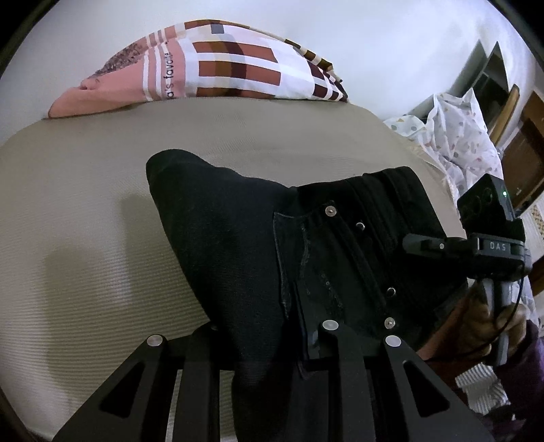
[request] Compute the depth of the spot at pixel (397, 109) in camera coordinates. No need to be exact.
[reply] Approximately 0.73 m.
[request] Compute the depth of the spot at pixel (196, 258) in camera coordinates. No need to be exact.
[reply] Approximately 0.09 m.
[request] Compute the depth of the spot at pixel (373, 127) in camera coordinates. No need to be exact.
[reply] Approximately 0.49 m.
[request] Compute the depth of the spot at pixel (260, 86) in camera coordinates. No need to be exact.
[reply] Approximately 0.34 m.
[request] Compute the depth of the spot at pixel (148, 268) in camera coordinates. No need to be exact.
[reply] Approximately 0.16 m.
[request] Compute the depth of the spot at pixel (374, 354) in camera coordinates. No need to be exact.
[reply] Approximately 0.06 m.
